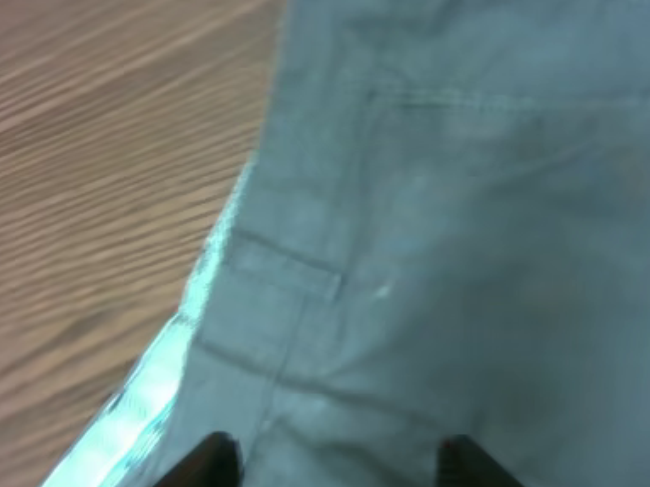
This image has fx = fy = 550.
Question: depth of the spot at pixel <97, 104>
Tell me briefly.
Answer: Around 24.0 centimetres.

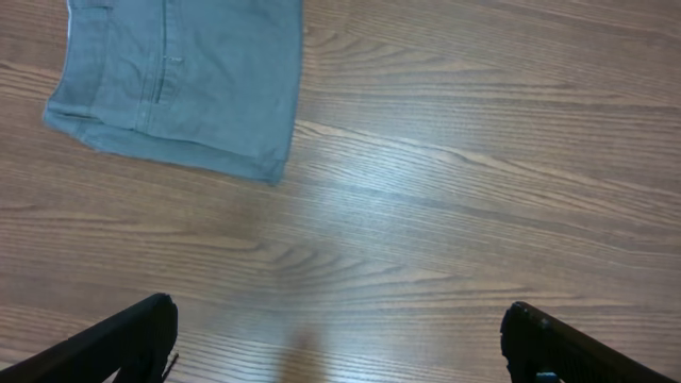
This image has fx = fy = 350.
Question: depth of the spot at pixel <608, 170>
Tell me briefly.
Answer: Around 47.4 centimetres.

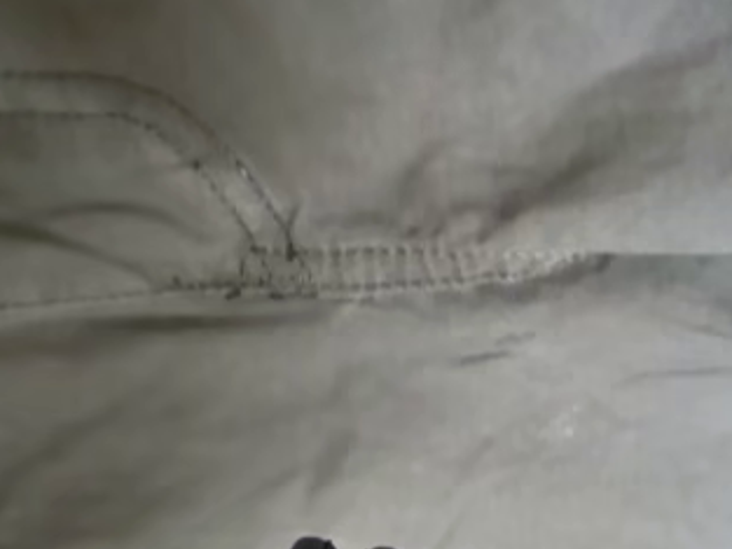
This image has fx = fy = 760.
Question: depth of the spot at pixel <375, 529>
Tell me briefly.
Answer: Around 18.5 centimetres.

